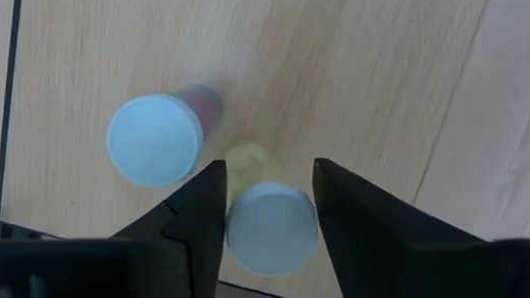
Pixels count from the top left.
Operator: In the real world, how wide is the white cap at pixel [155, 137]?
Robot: 2.6cm.
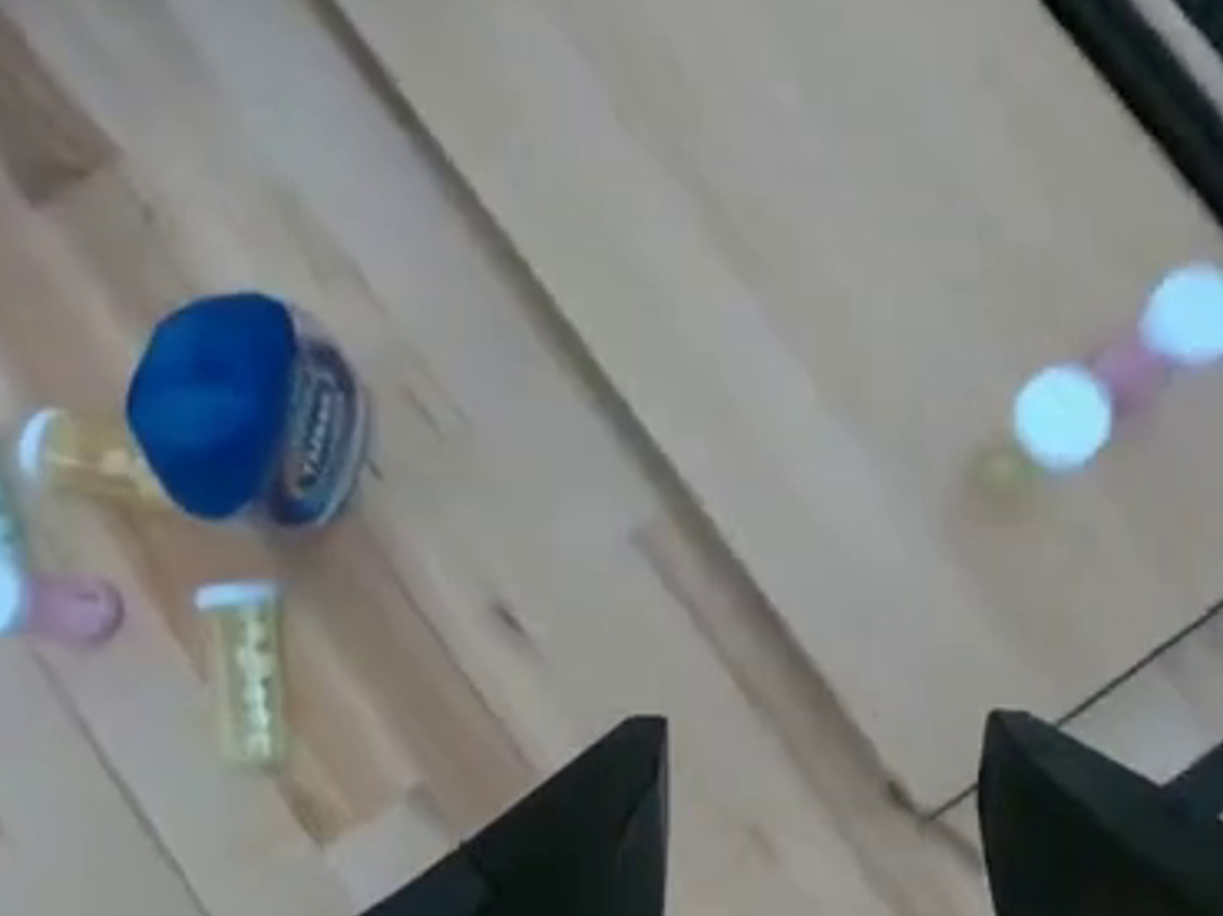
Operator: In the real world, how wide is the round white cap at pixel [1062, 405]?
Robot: 2.8cm.
